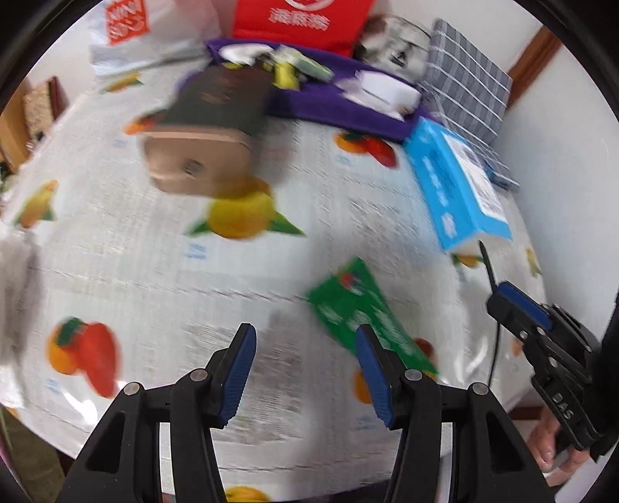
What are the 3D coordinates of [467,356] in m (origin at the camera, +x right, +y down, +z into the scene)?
(0.160, 0.087, 0.184)

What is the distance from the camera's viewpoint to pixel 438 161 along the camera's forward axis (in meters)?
0.207

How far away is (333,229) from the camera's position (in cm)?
19.2

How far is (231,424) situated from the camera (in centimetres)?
12.2

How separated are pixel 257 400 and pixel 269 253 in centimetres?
10.1

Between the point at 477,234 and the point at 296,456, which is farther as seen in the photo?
the point at 477,234

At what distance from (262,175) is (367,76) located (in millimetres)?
251

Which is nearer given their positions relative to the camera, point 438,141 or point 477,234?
point 477,234

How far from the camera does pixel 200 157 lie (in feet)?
0.436

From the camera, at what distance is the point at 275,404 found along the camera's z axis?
0.134m

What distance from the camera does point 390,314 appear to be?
17.4 cm

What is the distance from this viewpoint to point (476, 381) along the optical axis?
178mm

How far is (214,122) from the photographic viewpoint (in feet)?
0.404

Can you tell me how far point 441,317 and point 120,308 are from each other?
260 millimetres

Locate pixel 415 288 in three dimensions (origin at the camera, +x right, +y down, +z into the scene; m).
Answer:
(0.096, 0.017, 0.193)

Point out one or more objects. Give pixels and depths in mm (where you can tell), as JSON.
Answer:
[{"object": "fruit-print tablecloth", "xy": [115, 247], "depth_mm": 138}, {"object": "red paper bag", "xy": [302, 17]}]

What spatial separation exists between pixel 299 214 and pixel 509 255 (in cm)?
32.9
